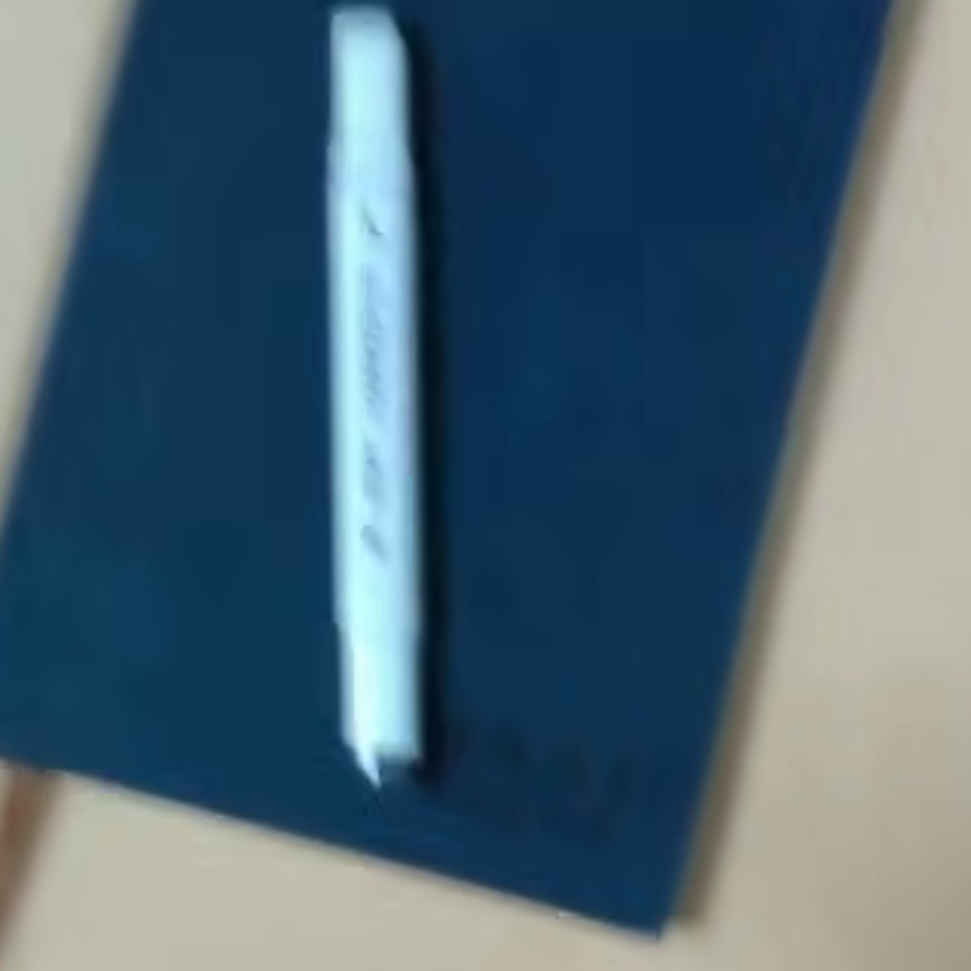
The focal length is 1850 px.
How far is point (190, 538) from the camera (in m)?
0.366
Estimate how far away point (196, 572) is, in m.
0.366
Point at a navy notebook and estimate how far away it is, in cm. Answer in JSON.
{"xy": [645, 53], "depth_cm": 36.4}
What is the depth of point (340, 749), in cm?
36.3
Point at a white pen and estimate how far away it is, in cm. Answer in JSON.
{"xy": [374, 221], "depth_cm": 35.1}
